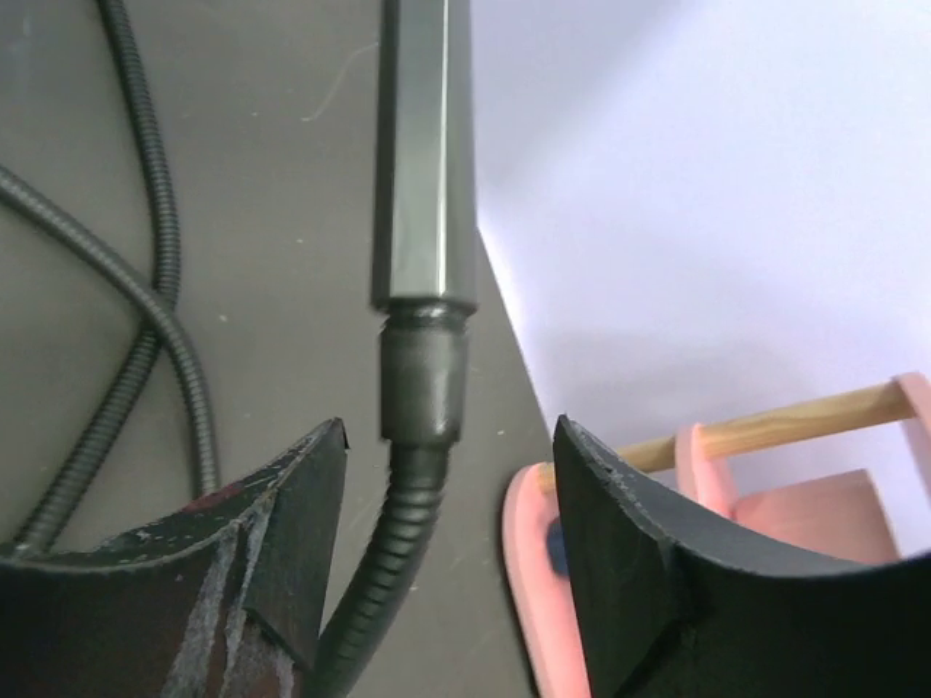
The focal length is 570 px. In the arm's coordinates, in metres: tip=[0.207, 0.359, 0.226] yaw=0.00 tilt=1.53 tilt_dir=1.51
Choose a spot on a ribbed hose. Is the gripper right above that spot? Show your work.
Ribbed hose: pixel (50, 516)
Where the gripper would land: (60, 559)
Gap right in the image ≈ -0.014 m
Gap up in the image ≈ 0.011 m
Image right, in the arm's axes = (cos(yaw), sin(yaw)) = (cos(0.00), sin(0.00)) = (1.000, 0.000)
Image up, in the arm's axes = (-sin(yaw), cos(yaw)) = (0.000, 1.000)
Move = gap right · image right + gap up · image up = -0.014 · (1.000, 0.000) + 0.011 · (0.000, 1.000) = (-0.014, 0.011) m
Target = tip + move = (0.207, 0.359) + (-0.014, 0.011) = (0.193, 0.370) m
Distance to move = √((-0.014)² + 0.011²) = 0.018 m
Lined up (within 0.02 m)? 0.018 < 0.02, so yes
